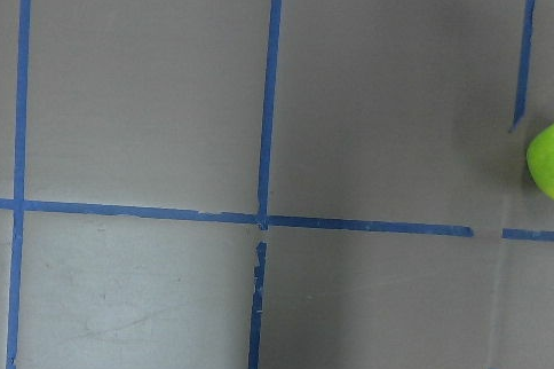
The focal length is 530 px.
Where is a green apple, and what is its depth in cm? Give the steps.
Location: (551, 149)
Edges: (549, 126), (549, 196)
Apparent size = 196 − 126 = 70 px
Actual size ≈ 6.3 cm
Distance = focal length × actual size ÷ apparent size = 530 × 6.3 ÷ 70 = 47.7 cm
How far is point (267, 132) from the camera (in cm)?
51.5
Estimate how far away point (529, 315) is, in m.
0.525
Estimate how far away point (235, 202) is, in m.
0.519
